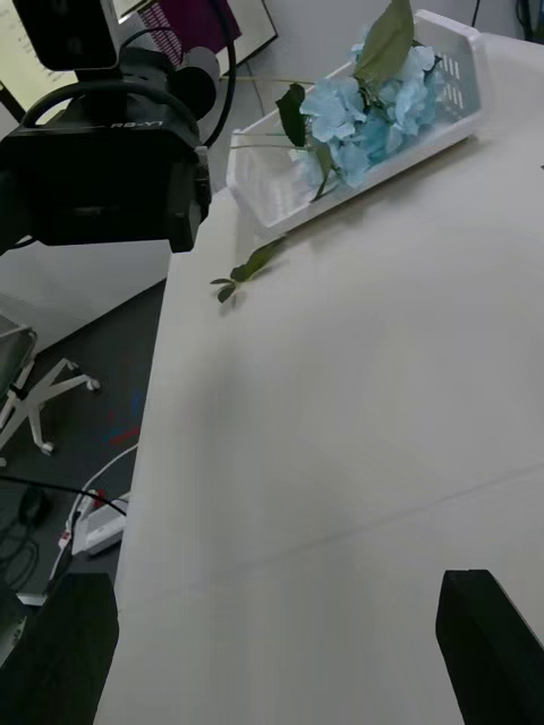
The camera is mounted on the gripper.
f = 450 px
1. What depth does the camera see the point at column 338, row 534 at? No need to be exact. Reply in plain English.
Roughly 35 cm from the viewpoint.
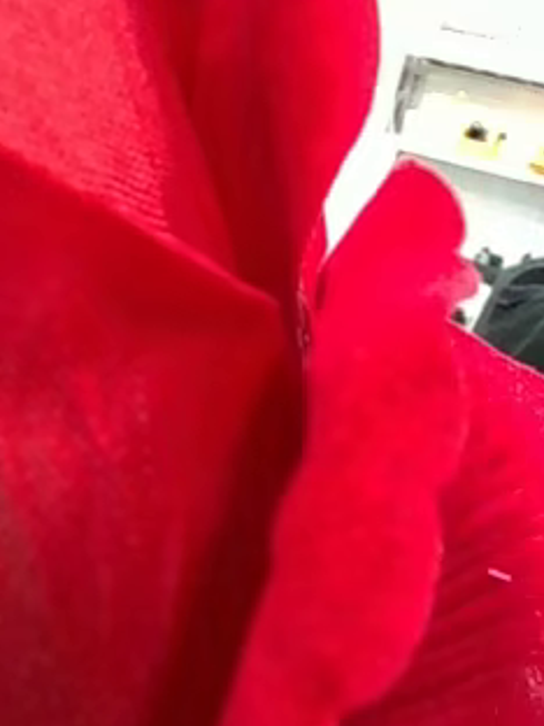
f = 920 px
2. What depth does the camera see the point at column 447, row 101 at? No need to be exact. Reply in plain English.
Roughly 524 cm from the viewpoint.
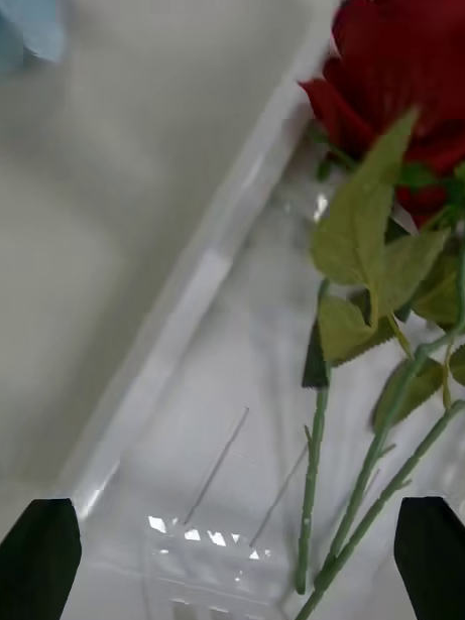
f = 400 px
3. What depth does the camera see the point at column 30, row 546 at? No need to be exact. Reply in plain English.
Roughly 8 cm from the viewpoint.
